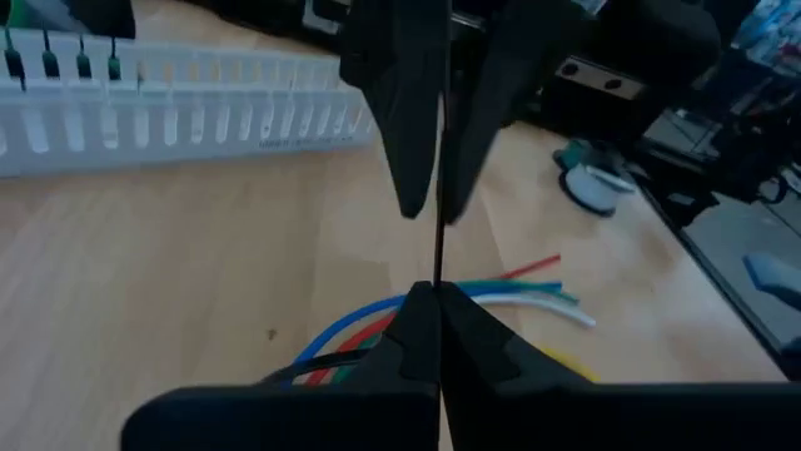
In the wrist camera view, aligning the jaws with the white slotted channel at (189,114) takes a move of 5 inches left and 2 inches up.
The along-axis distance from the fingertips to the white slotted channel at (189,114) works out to 5 inches.
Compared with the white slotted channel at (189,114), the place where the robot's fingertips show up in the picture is lower.
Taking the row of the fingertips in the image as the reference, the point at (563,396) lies below it.
